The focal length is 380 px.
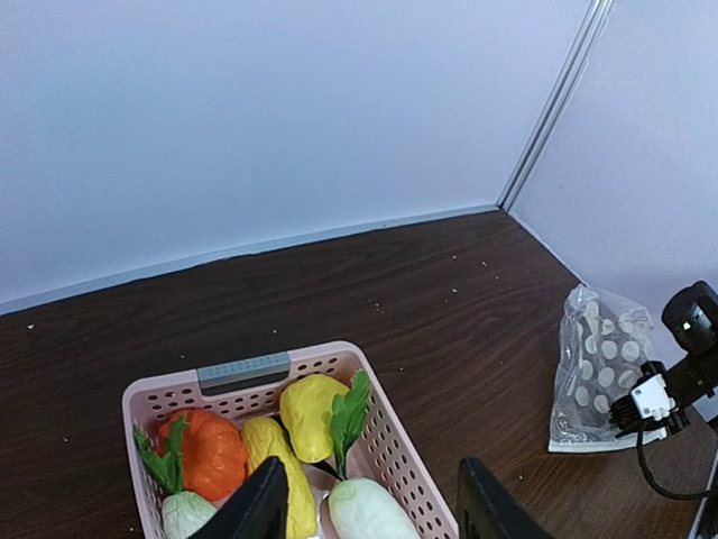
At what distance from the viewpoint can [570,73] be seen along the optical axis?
64.1 centimetres

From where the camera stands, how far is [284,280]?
1.609 ft

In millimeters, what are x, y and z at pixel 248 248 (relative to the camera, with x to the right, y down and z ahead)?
(-170, -45, 515)

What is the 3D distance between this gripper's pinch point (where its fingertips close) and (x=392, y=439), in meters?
0.218

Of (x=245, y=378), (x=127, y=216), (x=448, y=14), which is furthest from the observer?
(x=448, y=14)

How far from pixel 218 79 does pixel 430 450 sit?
45.9 centimetres

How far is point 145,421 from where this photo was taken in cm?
25.9

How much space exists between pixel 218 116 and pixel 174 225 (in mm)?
150

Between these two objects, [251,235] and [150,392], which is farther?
[251,235]

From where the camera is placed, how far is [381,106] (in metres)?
0.496

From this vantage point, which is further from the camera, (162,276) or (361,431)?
(162,276)

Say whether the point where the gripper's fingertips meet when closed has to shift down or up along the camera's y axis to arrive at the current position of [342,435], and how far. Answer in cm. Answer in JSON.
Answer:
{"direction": "down", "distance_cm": 7.2}

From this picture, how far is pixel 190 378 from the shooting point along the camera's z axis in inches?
10.64

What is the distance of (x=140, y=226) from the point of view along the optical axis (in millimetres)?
406

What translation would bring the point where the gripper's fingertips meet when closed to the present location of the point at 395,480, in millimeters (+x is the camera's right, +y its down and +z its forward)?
(22, 119, 202)

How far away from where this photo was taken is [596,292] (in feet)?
1.598

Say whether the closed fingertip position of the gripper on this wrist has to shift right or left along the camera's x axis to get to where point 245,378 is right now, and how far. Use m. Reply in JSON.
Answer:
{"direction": "left", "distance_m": 0.104}

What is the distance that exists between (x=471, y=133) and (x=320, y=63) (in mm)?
341

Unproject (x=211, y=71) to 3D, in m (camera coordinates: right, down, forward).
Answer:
(-0.168, -0.224, 0.339)

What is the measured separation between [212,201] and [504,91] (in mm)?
536

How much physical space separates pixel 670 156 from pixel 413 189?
0.515 meters

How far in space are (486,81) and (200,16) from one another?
0.470 meters

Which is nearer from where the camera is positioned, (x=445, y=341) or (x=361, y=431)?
(x=361, y=431)

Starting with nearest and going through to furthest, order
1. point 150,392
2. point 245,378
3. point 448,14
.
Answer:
point 150,392 → point 245,378 → point 448,14

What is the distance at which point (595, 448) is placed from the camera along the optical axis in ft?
1.323

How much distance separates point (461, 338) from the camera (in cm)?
49.7

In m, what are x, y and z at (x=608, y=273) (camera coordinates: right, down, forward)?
(0.512, -0.016, 0.695)
